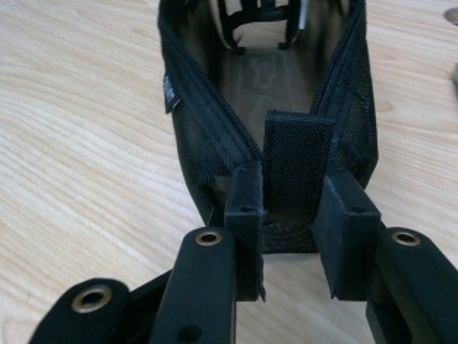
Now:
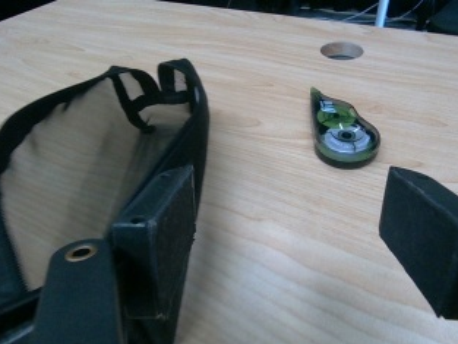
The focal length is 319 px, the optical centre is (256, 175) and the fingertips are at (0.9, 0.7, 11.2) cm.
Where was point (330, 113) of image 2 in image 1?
out of view
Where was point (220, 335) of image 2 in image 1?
out of view
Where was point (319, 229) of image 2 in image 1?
out of view
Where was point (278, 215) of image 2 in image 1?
out of view
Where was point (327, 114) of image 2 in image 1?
out of view
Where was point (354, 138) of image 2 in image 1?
out of view
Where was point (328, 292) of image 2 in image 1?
out of view
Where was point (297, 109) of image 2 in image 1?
[438, 91]
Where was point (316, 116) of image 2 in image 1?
out of view
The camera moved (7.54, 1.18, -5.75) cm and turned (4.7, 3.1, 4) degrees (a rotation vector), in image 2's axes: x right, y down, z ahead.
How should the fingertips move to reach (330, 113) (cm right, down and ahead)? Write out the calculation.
In image 1: out of view, so can't triangulate
Depth ≈ 26.2 cm
Right of the camera = (x − centre x) × depth ÷ focal length = (330 − 256) × 26.2 ÷ 319 = 6.1 cm
Down from the camera = (y − centre y) × depth ÷ focal length = (113 − 175) × 26.2 ÷ 319 = -5.1 cm
Offset = (right, down, depth) − fingertips = (6.1, -5.1, 26.2) − (0.9, 0.7, 11.2) = (5.2, -5.8, 15.0) cm
Is that point where the fingertips would close? no
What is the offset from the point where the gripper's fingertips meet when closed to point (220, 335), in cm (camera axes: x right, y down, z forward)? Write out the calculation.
In image 1: out of view, so can't triangulate
Depth ≈ 16.0 cm
Right of the camera = (x − centre x) × depth ÷ focal length = (220 − 256) × 16.0 ÷ 319 = -1.8 cm
Down from the camera = (y − centre y) × depth ÷ focal length = (335 − 175) × 16.0 ÷ 319 = 8.0 cm
Offset = (right, down, depth) − fingertips = (-1.8, 8.0, 16.0) − (0.9, 0.7, 11.2) = (-2.7, 7.3, 4.8) cm
Is that point where the fingertips would close? no
